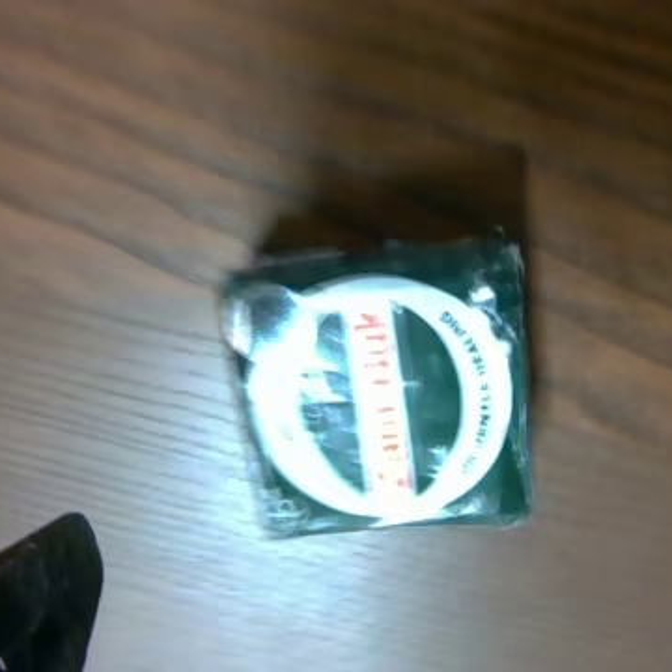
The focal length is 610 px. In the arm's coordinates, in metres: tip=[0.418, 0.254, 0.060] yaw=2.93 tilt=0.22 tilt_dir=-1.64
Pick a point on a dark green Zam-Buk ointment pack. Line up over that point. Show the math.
Dark green Zam-Buk ointment pack: pixel (379, 335)
Spot straight below the gripper: (397, 457)
Gap right in the picture ≈ -0.004 m
Gap up in the picture ≈ 0.028 m
Picture right, in the arm's axes = (cos(yaw), sin(yaw)) = (cos(2.93), sin(2.93)) = (-0.978, 0.210)
Picture up, in the arm's axes = (-sin(yaw), cos(yaw)) = (-0.210, -0.978)
Move = gap right * picture right + gap up * picture up = -0.004 * (-0.978, 0.210) + 0.028 * (-0.210, -0.978) = (-0.002, -0.028) m
Target = tip + move = (0.418, 0.254) + (-0.002, -0.028) = (0.416, 0.226) m
Length of the move = sqrt((-0.002)^2 + (-0.028)^2) = 0.028 m
Lined up to begin with (within 0.02 m)? 0.028 >= 0.02, so no
